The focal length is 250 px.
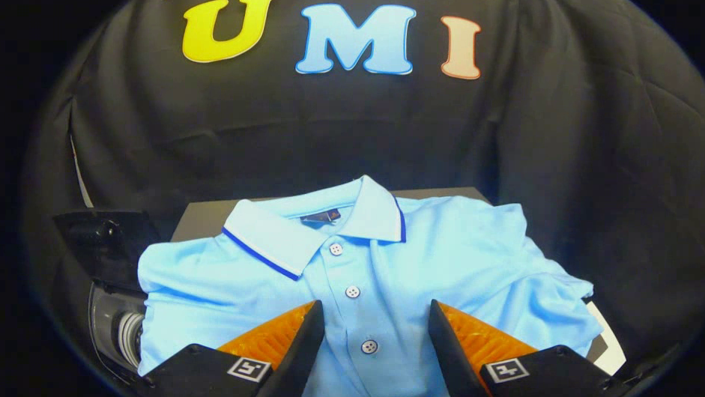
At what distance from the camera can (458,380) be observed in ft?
0.206

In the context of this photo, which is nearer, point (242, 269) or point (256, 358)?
point (256, 358)

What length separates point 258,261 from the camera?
174 millimetres

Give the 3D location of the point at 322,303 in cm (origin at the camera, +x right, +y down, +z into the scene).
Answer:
(-2.0, 7.3, 13.7)

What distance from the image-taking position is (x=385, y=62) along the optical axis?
65.4 cm

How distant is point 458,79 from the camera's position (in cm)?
71.3

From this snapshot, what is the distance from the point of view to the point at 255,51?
1.834 feet

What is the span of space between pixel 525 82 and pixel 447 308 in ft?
3.188

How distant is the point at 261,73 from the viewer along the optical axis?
0.606m

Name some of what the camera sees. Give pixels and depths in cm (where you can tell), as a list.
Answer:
- washing machine (115, 314)
- dark tabletop (197, 216): 23.6 cm
- light blue polo shirt (377, 270)

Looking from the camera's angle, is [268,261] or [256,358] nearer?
[256,358]

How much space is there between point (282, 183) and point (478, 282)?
2.473ft

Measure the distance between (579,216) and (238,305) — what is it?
2.926ft

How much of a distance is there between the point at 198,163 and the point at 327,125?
449mm

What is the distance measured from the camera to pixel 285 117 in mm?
698

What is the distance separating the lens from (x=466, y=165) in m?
0.926

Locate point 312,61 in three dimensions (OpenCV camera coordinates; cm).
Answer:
(-13.4, -46.8, 62.0)
